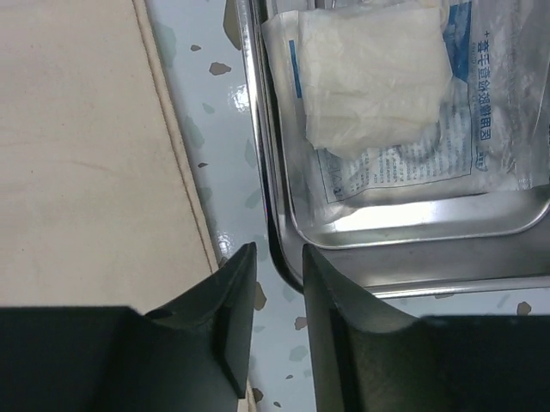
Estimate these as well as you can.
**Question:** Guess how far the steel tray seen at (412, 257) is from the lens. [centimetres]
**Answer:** 18.5 cm

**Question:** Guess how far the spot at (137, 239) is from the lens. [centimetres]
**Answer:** 20.0 cm

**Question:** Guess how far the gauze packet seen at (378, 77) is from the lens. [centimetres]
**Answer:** 15.2 cm

